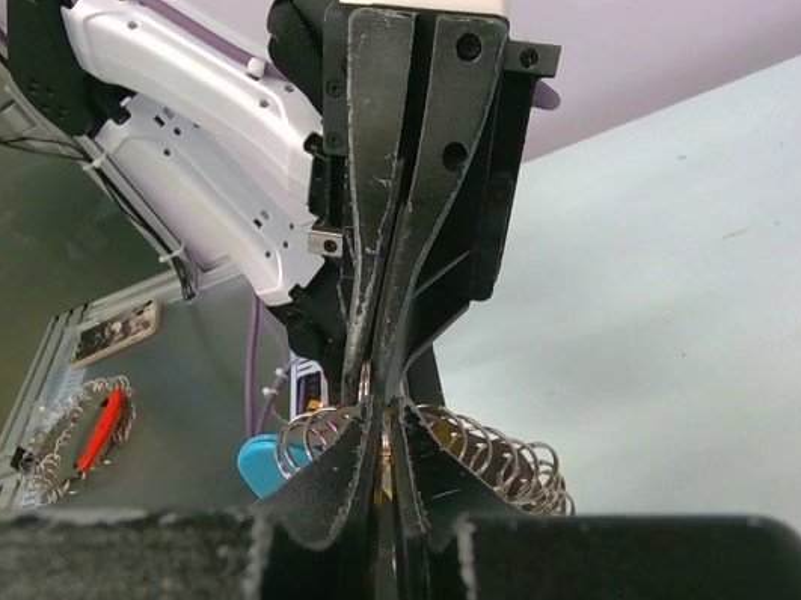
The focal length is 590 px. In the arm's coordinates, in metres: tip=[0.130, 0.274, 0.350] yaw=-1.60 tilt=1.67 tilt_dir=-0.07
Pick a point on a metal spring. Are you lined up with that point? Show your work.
Metal spring: at (316, 428)
Spot straight below the gripper: below the image
Gap right in the image ≈ -0.036 m
Gap up in the image ≈ 0.023 m
Image right, in the arm's axes = (cos(yaw), sin(yaw)) = (cos(-1.60), sin(-1.60)) = (-0.029, -1.000)
Image up, in the arm's axes = (-sin(yaw), cos(yaw)) = (1.000, -0.029)
Move = gap right × image right + gap up × image up = -0.036 × (-0.029, -1.000) + 0.023 × (1.000, -0.029) = (0.024, 0.035) m
Target = tip + move = (0.130, 0.274) + (0.024, 0.035) = (0.154, 0.309) m
Distance to move = √(0.024² + 0.035²) = 0.042 m
Lined up (within 0.02 m)? 0.042 ≥ 0.02, so no
